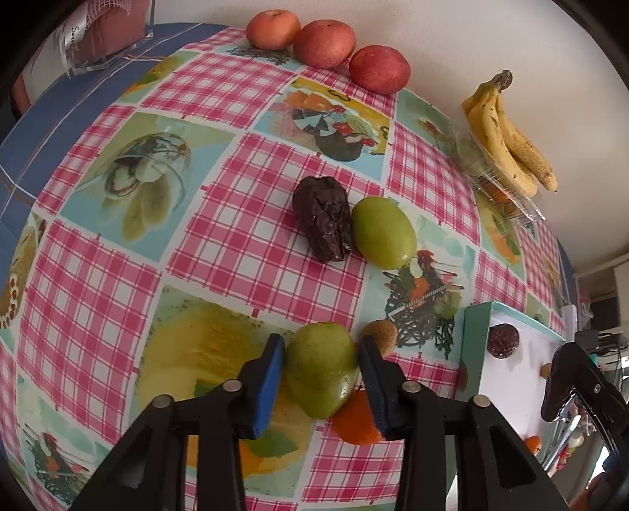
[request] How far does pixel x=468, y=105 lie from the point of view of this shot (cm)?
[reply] Its depth is about 20.0 centimetres.
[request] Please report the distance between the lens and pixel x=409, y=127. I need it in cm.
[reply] 23.4 centimetres, roughly.
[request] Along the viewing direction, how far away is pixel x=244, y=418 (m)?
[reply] The depth is 0.066 metres.
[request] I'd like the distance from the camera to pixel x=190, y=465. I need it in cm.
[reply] That's 9.6 centimetres.
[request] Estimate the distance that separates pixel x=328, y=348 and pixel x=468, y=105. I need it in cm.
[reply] Straight line: 31.9 centimetres.
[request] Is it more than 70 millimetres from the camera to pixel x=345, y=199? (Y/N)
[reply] Y
